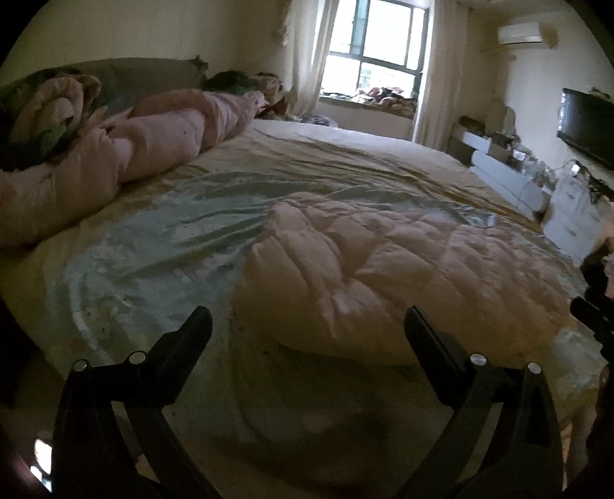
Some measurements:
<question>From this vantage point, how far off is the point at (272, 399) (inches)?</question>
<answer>7.6 in</answer>
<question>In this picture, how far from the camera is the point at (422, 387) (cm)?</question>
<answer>20.8 cm</answer>
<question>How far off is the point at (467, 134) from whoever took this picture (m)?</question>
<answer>1.994 m</answer>
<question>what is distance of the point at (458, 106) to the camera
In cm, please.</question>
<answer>208.3 cm</answer>
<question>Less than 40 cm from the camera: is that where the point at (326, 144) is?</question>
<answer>no</answer>
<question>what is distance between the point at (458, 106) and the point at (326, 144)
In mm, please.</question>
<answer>2375 mm</answer>
